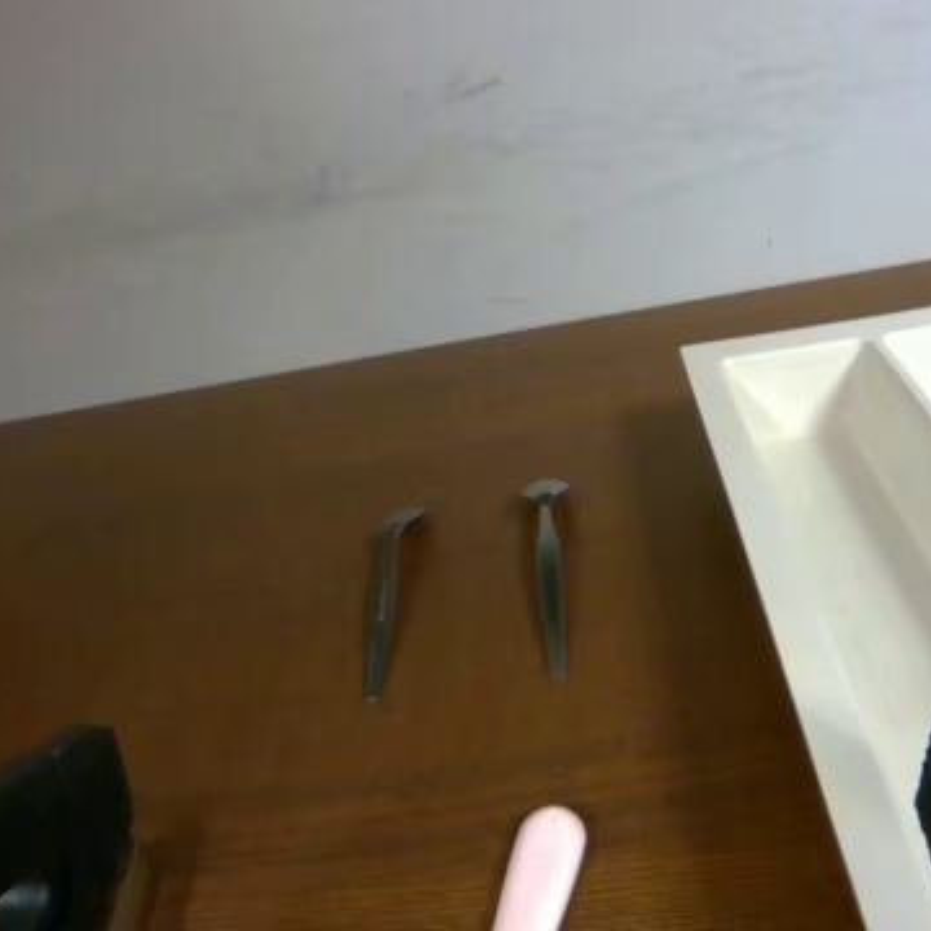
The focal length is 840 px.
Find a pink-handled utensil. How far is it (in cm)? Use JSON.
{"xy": [546, 852], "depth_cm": 25.7}
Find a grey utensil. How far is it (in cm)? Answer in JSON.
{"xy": [546, 490], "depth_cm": 43.2}
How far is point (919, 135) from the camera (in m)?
0.552
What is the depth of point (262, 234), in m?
0.584
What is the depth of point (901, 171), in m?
0.563
